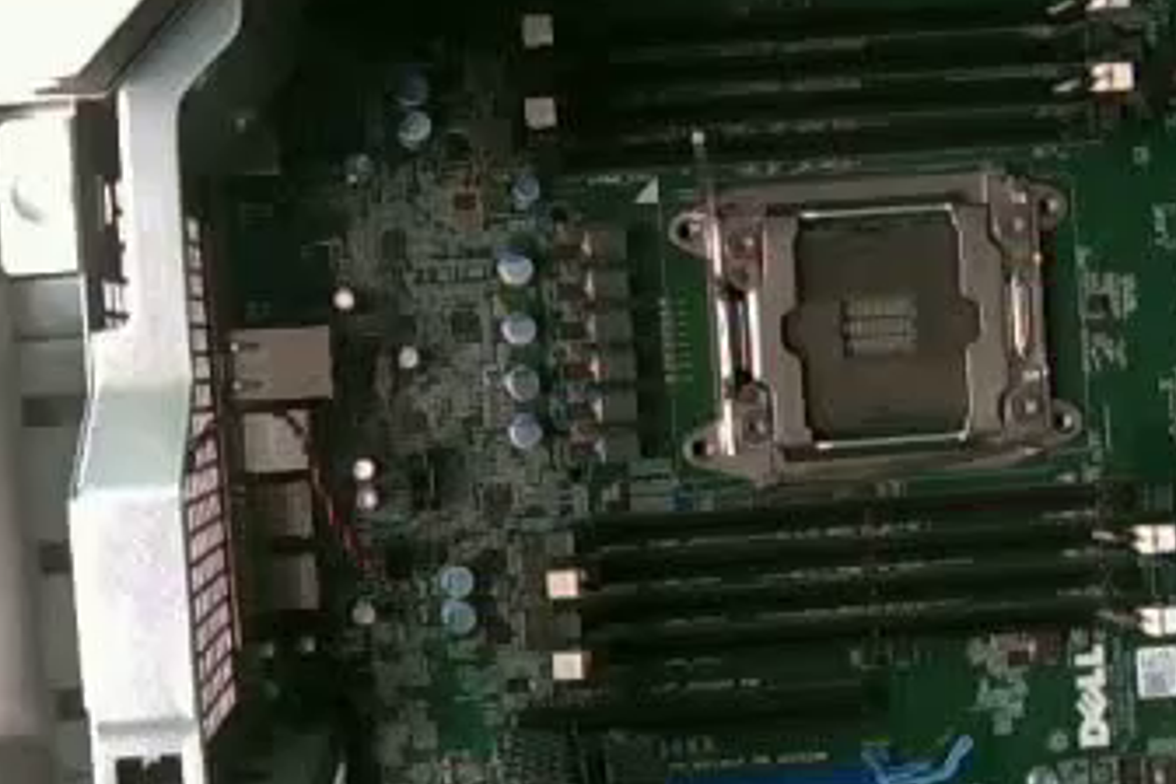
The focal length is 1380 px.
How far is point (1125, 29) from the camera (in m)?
0.345
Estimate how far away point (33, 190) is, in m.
0.219
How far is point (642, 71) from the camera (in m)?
0.352
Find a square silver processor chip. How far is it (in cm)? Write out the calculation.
Position in the image: (883, 344)
Endpoints: (714, 338), (1039, 315)
Size in pixels = √((1039 - 714)² + (338 - 315)²) = 326 px
Physical size ≈ 8.3 cm
Depth = focal length × physical size / size in pixels = 1380 × 8.3 / 326 = 35.1 cm
